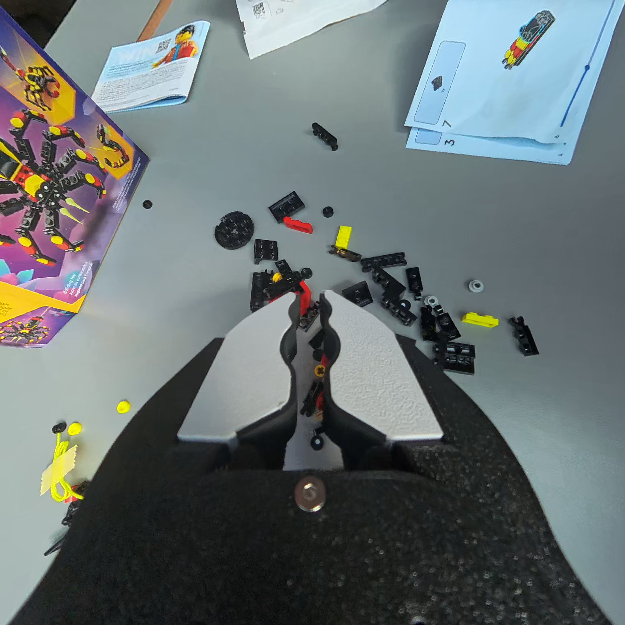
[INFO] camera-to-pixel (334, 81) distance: 23cm
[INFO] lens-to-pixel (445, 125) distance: 19cm
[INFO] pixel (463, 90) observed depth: 18cm
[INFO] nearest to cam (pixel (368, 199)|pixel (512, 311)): Pixel (512, 311)
